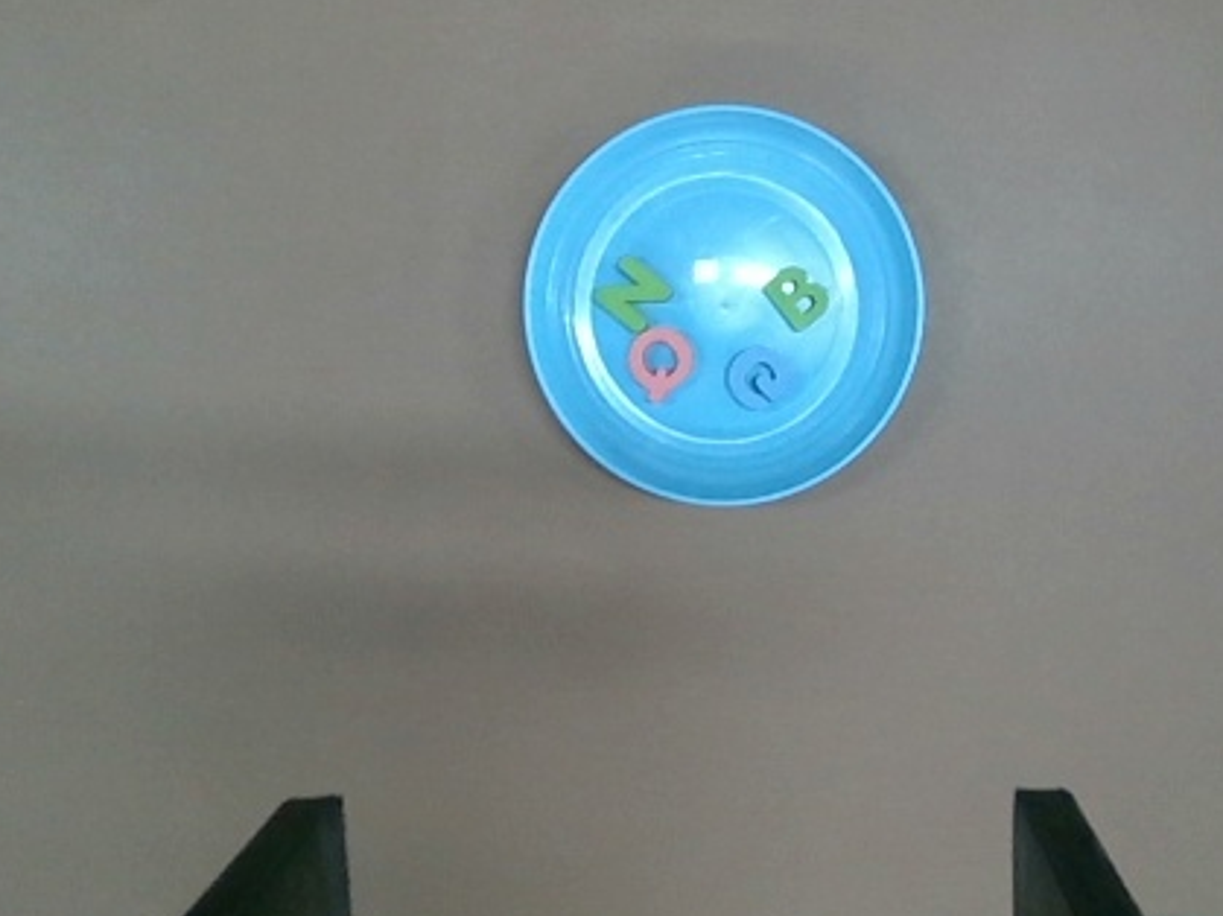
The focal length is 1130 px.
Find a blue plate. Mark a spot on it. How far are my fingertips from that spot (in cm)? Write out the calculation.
Where the fingertips would meet: at (679, 812), depth ≈ 16.4 cm
Blue plate: at (722, 462), depth ≈ 57.2 cm
Ahead = object depth − fingertip depth = 57.2 − 16.4 = 40.8 cm
Right of the fingertips ≈ -0.5 cm
Down from the fingertips ≈ -2.9 cm
Straight-line distance = √(ahead² + right² + down²) = √(40.8² + (-0.5)² + (-2.9)²) = 40.9 cm
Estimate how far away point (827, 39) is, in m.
0.578
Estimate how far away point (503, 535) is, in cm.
58.7
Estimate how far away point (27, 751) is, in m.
0.588
